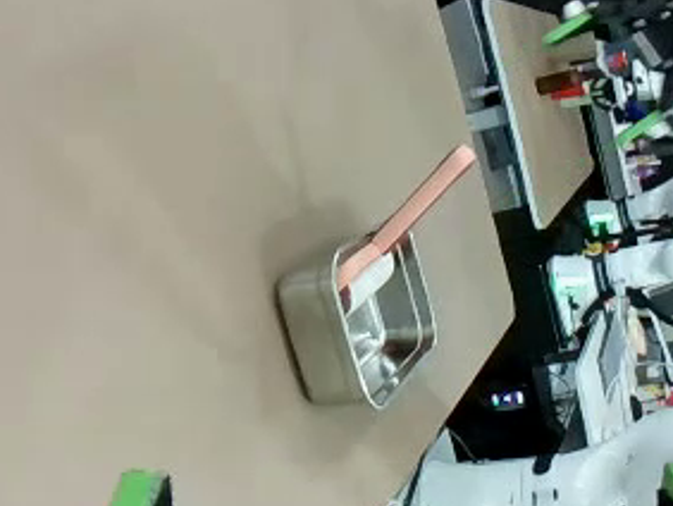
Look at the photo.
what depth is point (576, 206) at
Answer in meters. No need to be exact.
2.81 m.

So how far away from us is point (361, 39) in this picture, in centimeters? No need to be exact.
91 cm.

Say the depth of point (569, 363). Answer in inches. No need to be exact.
85 in.

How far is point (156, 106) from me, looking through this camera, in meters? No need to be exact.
0.56 m.

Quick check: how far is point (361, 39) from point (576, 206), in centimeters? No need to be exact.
205 cm.

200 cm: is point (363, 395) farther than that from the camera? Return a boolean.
False

